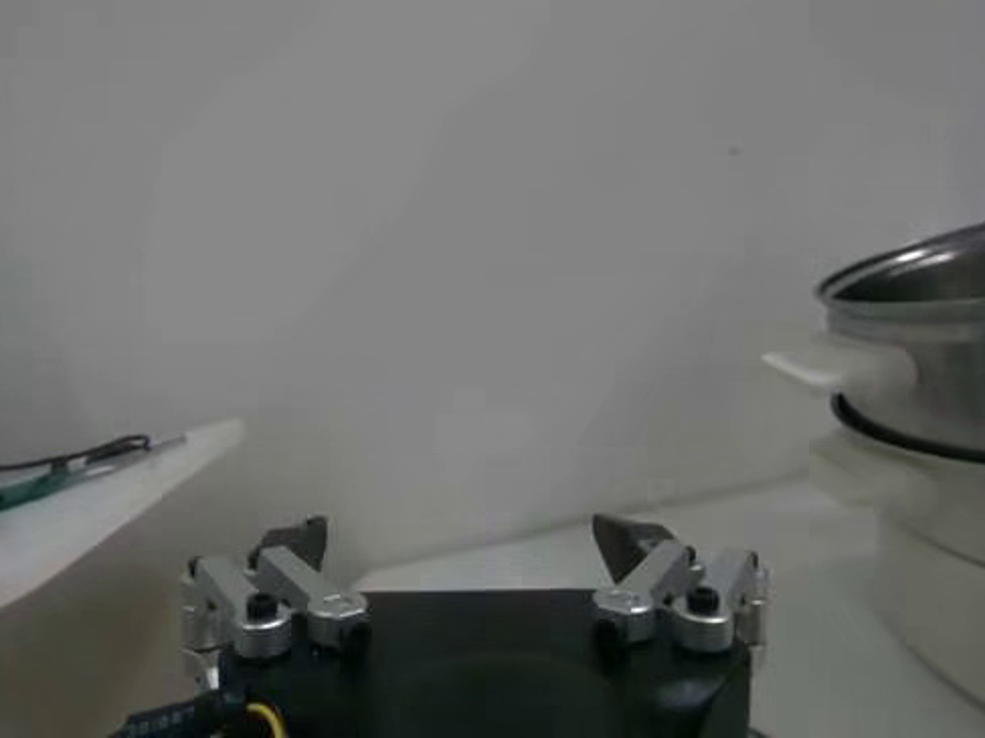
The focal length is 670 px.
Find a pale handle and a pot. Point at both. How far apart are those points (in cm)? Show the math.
Pale handle: pixel (836, 364), depth ≈ 33.2 cm
Pot: pixel (939, 350), depth ≈ 28.9 cm
Gap in the image plane ≈ 2.1 cm
Depth gap = 33.2 - 28.9 = 4.3 cm
Total distance = √(gap in the image plane² + depth gap²) = √(2.1² + 4.3²) = 4.8 cm
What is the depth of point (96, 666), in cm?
80.6
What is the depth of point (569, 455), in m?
0.686
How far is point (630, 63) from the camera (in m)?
0.609
